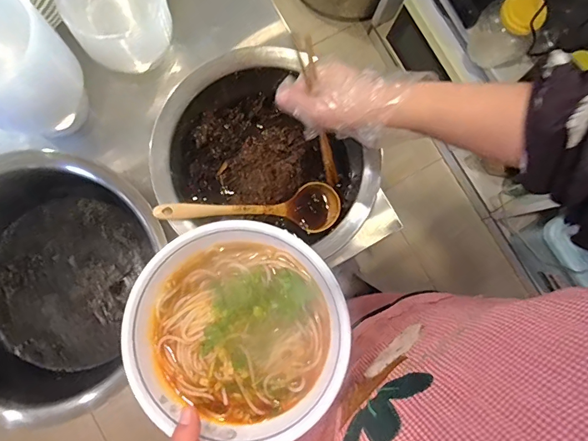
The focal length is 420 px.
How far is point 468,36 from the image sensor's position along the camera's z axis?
109.1cm

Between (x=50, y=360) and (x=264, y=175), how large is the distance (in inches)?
15.42

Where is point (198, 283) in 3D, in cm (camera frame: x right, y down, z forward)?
(-9.1, 6.1, 39.8)

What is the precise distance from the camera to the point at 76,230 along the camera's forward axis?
1.950 ft

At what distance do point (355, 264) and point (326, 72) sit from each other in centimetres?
103.0

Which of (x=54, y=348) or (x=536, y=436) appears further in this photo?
(x=54, y=348)

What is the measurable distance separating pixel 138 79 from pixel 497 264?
1.27 metres

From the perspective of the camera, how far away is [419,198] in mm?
1431

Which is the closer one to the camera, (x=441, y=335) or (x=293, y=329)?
(x=441, y=335)

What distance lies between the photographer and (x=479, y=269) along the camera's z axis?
4.691 ft

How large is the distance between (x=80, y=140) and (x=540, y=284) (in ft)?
4.54

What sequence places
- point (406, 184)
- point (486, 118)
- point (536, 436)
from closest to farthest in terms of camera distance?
point (536, 436), point (486, 118), point (406, 184)

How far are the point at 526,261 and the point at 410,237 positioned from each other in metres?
0.37

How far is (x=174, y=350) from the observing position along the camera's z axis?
1.271 feet

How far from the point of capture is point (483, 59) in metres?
1.11

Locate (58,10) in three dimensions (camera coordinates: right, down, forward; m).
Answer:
(-0.299, -0.266, 0.530)

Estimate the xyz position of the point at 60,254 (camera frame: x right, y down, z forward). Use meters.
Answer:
(-0.333, 0.049, 0.591)

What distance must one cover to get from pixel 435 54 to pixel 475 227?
59.4cm

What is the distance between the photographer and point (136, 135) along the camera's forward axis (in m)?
0.72

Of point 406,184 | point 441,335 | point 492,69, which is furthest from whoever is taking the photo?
point 406,184

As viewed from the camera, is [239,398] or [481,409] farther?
[239,398]

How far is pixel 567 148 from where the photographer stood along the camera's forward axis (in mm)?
337

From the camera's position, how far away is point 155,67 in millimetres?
677
